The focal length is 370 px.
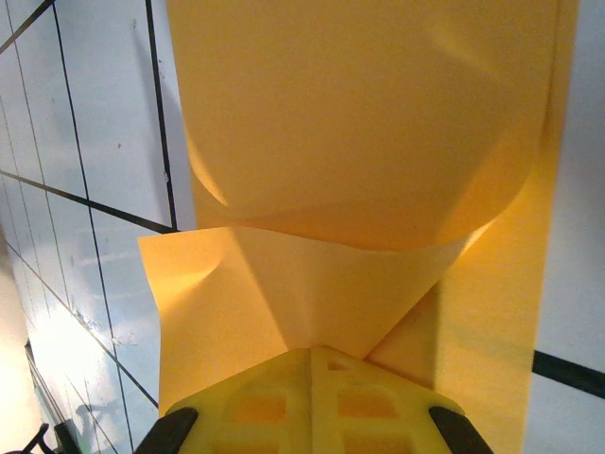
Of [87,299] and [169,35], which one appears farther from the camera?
[87,299]

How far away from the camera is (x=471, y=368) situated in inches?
2.58

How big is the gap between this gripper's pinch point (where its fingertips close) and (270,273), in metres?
0.026

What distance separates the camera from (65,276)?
0.938 feet

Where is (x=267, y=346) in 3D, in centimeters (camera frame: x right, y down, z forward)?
(-1.0, 3.2, 10.2)

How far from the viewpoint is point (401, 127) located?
66mm

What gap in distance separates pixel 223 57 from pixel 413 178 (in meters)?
0.061

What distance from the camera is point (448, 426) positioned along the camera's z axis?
2.26 inches

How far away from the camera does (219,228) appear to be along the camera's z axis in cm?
10.4

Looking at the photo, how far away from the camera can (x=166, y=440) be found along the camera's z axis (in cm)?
5.6

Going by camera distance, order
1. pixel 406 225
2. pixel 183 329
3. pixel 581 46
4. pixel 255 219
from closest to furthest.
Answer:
pixel 581 46, pixel 406 225, pixel 255 219, pixel 183 329

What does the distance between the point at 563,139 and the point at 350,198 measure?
37mm

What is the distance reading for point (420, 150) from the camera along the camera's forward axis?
6.4cm

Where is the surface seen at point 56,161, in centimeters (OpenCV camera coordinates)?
(-15.6, -4.4, 23.5)

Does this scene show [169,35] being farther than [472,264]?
Yes

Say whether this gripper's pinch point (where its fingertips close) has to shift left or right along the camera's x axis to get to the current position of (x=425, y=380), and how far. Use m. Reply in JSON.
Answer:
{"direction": "right", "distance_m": 0.022}

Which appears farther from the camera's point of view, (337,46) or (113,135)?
(113,135)

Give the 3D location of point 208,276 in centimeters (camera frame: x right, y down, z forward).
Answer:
(-2.8, 1.4, 11.1)

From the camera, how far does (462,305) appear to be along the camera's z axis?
64 millimetres

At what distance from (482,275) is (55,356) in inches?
18.74

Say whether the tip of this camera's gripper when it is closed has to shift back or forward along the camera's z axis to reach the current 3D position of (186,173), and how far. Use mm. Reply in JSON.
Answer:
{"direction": "forward", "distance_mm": 29}

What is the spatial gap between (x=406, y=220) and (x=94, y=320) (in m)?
0.251

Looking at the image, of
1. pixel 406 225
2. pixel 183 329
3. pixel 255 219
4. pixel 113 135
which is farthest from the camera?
pixel 113 135

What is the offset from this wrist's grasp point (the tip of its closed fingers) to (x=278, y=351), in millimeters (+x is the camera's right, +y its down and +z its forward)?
(-8, -2, 6)

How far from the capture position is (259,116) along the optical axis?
0.299 feet

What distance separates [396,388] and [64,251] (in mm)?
277

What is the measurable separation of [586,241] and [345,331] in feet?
0.156
